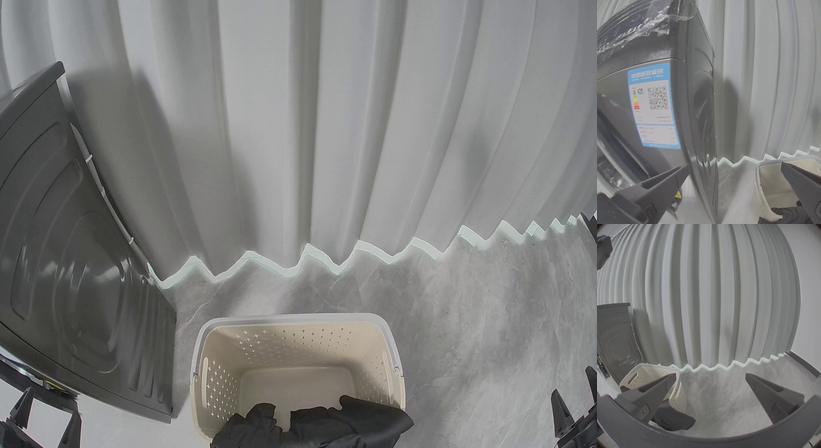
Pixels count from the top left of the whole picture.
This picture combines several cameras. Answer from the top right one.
quick check: the machine seen at <666, 102> or the basket seen at <774, 182> closer to cam? Tell me briefly. -> It's the machine.
Of pixel <696, 159> and pixel <757, 32>, which has the smaller depth? Tell me briefly. -> Pixel <696, 159> is the nearer one.
which is deeper pixel <772, 90> or pixel <701, 202>
Tell me briefly. -> Pixel <772, 90> is further away.
If I drew a straight line from pixel <774, 64> to the basket seen at <774, 182>, how long would it be (centimeters)? Tell me briefly. -> I get 74.2 cm.
what depth is pixel <737, 26> at
Report lengths in centimeters. Tell me briefly. -> Maybe 49.3 cm.
